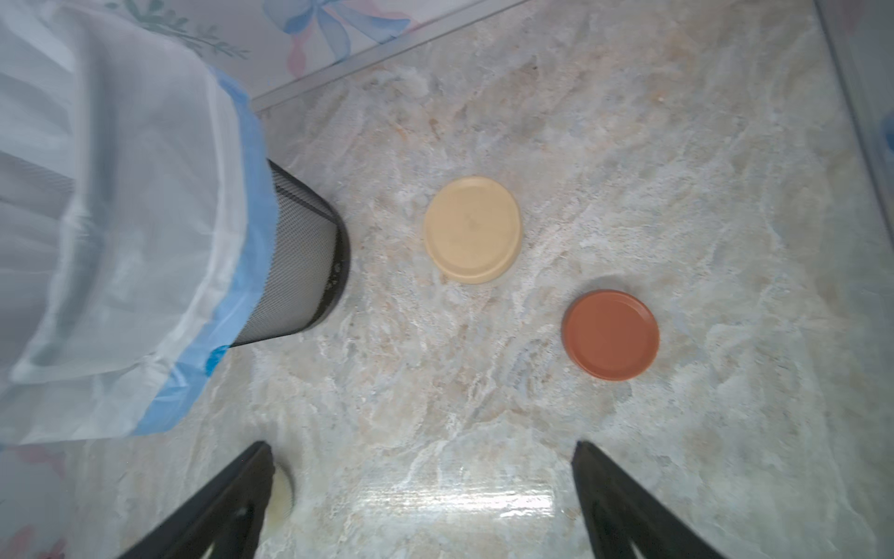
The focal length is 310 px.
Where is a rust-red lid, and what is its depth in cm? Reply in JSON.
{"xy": [610, 334], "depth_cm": 30.7}
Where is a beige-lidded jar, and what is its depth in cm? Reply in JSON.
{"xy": [474, 229], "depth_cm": 25.8}
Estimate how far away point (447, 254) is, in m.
0.263
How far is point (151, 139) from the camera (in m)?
0.169
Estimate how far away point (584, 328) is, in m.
0.315
